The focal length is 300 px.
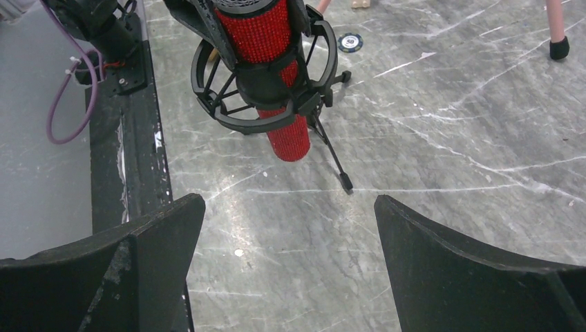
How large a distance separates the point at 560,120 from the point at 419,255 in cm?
40.7

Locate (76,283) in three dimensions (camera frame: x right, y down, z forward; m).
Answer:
(-0.049, 0.026, 0.066)

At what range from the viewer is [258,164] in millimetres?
415

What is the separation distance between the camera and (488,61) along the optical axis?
422mm

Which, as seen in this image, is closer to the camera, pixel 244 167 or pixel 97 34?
pixel 244 167

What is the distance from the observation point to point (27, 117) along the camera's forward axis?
530 mm

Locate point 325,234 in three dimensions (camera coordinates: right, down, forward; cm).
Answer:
(3.3, 8.3, 36.1)

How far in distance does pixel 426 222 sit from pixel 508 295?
49mm

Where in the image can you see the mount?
[302, 105]

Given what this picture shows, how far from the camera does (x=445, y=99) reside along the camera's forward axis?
0.409m

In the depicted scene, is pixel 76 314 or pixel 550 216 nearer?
pixel 76 314

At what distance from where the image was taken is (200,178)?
42.3 cm

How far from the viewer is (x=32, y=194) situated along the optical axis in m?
0.458

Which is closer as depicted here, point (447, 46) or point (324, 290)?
point (324, 290)

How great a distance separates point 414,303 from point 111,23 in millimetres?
593

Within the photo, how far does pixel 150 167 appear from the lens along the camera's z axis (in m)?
0.443

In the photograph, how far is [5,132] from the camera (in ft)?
1.719

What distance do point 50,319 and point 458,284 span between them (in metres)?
0.090
